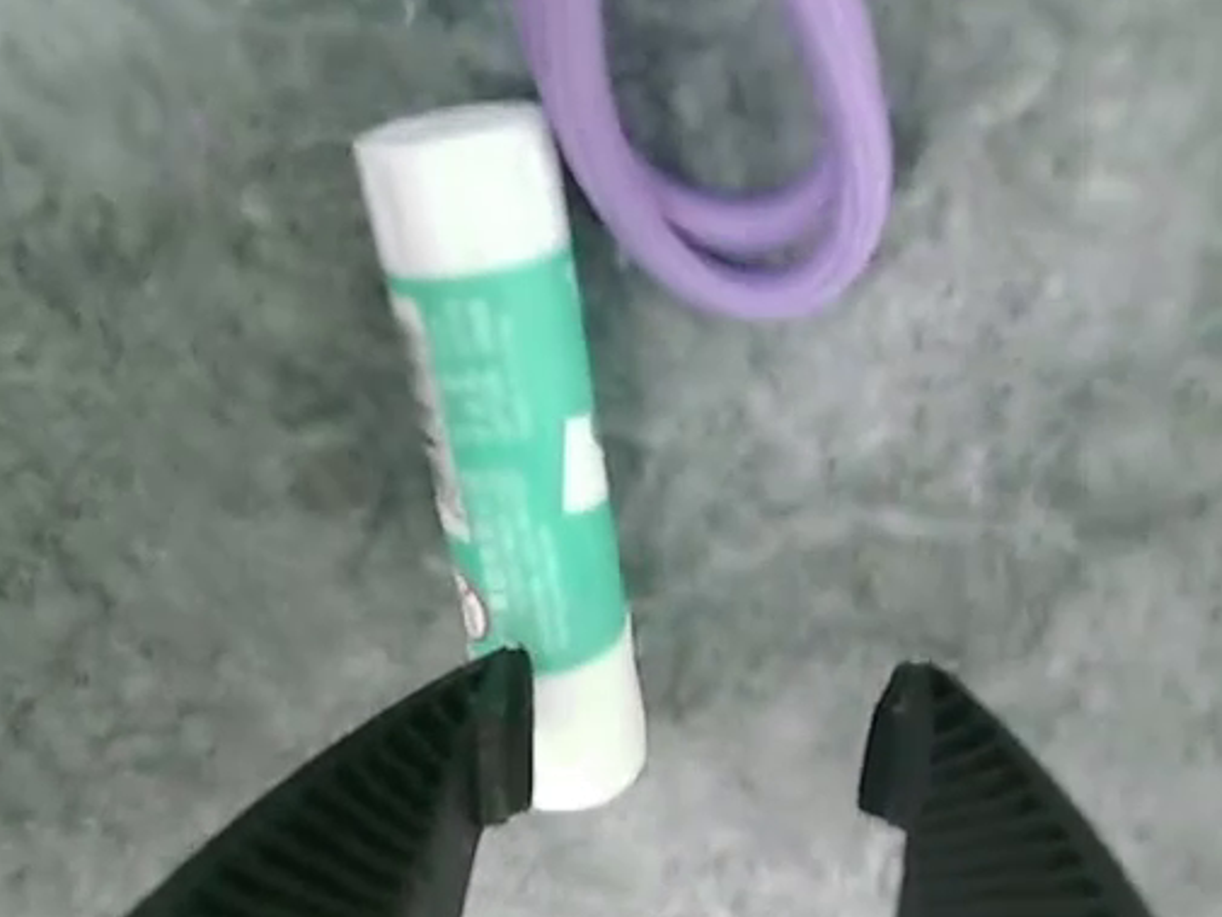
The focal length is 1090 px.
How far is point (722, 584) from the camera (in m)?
0.140
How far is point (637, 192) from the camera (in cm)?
11.0
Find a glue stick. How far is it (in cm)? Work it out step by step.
Position in the image: (465, 197)
Endpoints: (434, 477), (596, 439)
Apparent size = √((596 - 434)² + (477 - 439)²) = 166 px
Real size ≈ 1.6 cm
Distance = focal length · real size / apparent size = 1090 · 1.6 / 166 = 10.5 cm
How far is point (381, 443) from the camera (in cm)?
13.1
